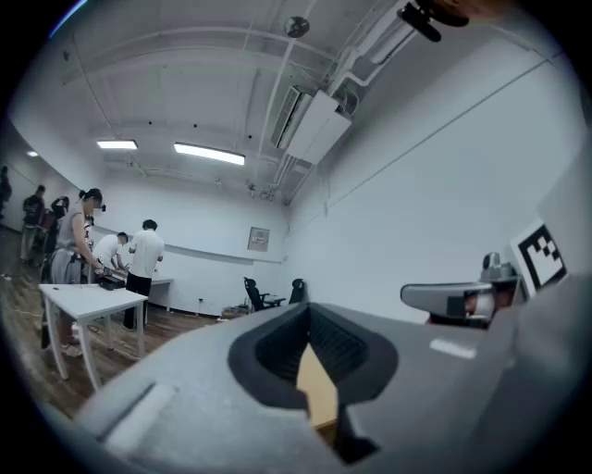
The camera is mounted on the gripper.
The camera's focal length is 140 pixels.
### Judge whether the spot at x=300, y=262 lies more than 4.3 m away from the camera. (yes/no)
no

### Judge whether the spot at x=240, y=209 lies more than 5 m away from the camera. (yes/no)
no

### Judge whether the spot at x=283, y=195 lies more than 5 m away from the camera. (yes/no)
no

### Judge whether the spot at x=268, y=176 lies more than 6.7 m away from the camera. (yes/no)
no

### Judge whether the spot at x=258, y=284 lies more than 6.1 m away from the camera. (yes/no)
no

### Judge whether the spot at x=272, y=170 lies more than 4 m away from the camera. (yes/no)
no

